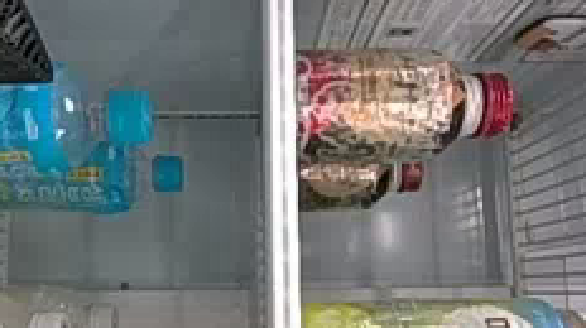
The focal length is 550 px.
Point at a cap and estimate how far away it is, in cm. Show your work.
Pixel: (130, 107)
Opposite edges: (130, 92), (130, 142)
Size in pixels = 142 − 92 = 50 px
Actual size ≈ 2.8 cm
Distance = focal length × actual size / size in pixels = 550 × 2.8 / 50 = 30.8 cm
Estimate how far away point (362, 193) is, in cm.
45.3
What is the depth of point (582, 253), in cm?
47.4
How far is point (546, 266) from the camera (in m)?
0.565
